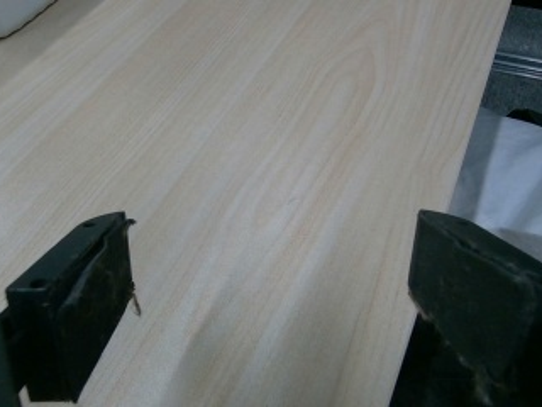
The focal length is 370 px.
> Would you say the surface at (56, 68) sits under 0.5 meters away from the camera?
yes
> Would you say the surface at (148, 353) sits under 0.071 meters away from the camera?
no
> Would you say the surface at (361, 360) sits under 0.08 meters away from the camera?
no
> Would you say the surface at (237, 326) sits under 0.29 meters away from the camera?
yes
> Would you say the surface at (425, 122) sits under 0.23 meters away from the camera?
yes
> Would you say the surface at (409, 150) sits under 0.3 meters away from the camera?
yes
